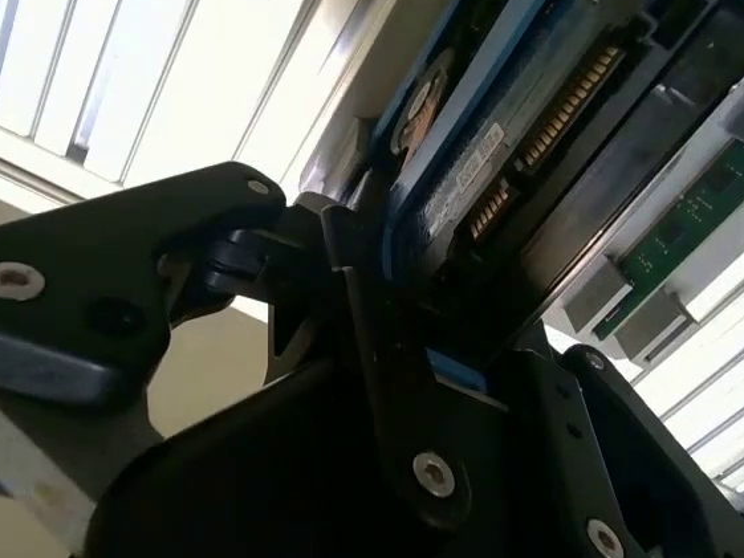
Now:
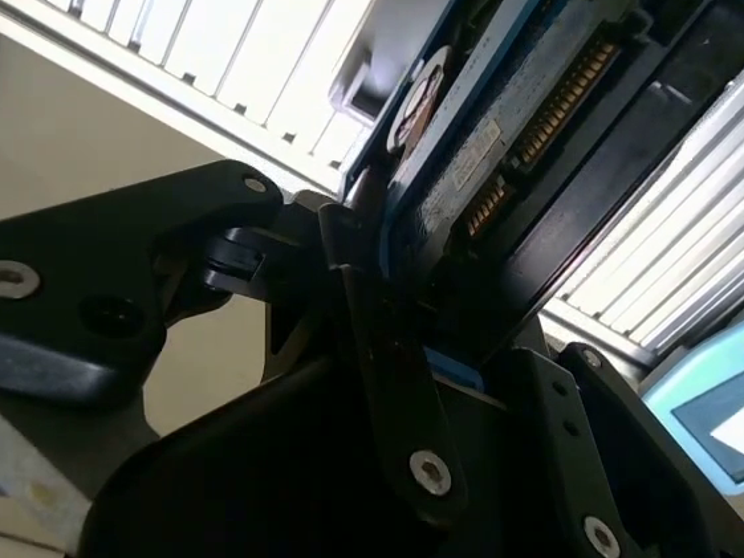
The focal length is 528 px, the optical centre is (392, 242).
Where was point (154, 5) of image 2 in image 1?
[4, 48]
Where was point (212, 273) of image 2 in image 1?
on the gripper
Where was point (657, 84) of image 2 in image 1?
moved
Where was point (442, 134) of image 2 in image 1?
moved
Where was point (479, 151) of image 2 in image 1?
moved
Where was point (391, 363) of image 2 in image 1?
on the gripper
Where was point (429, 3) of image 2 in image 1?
hidden
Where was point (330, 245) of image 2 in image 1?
on the gripper
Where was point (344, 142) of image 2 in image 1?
hidden
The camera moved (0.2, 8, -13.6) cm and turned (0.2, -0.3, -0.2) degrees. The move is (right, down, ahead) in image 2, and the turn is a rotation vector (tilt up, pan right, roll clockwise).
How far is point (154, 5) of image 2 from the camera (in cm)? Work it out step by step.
Match in image 1: (4, 48)
Lens distortion: small
Without the rotation = (4, 48) rotated by (-0.2, 0.3, 0.2) degrees = (9, 49)
Parallax in x = 9 - 154 = -145 px
Pixels from centre = 9 - 392 = -383 px
Depth = (focal length * move right - pixels from centre * move ahead) / parallax = (528 * 0.2 - (-383) * (-13.6)) / (-145) = (105.6 - 5208.8) / (-145) = -5103.2 / (-145) = 35.2 cm
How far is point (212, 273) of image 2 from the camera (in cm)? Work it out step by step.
Match in image 1: it moves with the camera, so can't triangulate
Depth: about 10.5 cm
